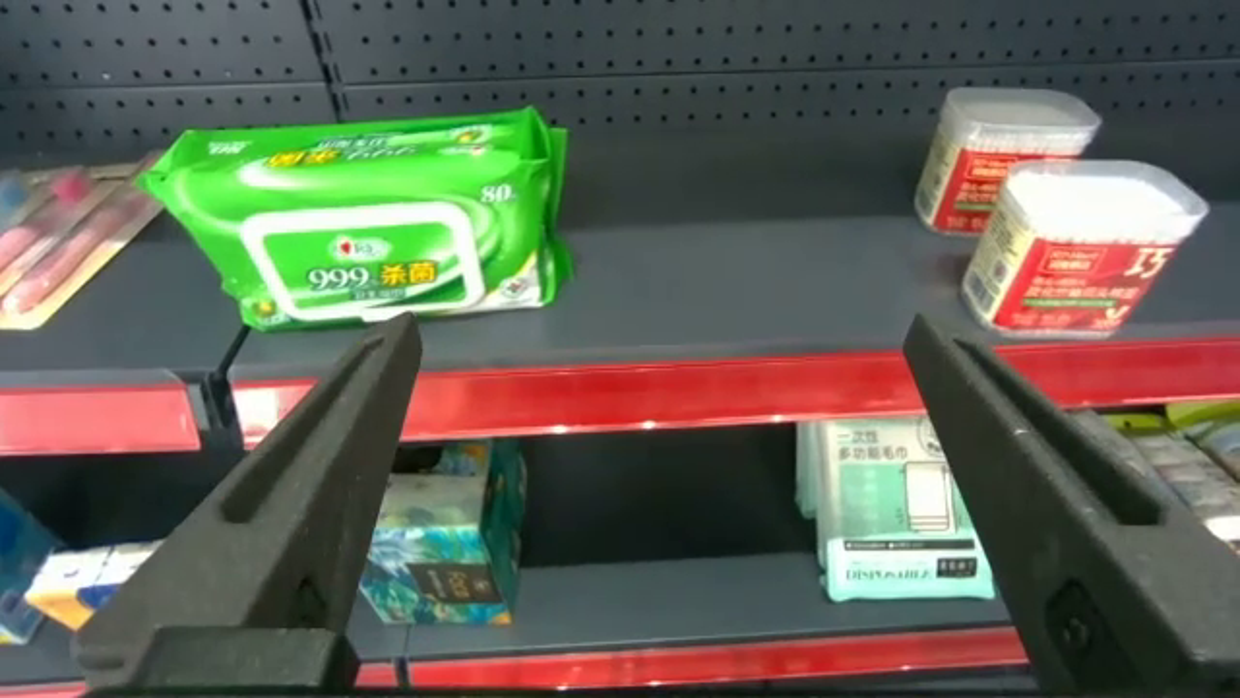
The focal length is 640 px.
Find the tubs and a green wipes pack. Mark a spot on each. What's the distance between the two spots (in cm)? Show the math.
Tubs: pixel (1076, 231), depth ≈ 31.4 cm
Green wipes pack: pixel (369, 214), depth ≈ 31.7 cm
Difference across the image ≈ 35.3 cm
Depth difference = 31.7 - 31.4 = 0.3 cm
Distance = √(difference across the image² + depth difference²) = √(35.3² + 0.3²) = 35.3 cm
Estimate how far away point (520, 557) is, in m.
0.69
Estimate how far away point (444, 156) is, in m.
0.32
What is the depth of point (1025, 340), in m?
0.36
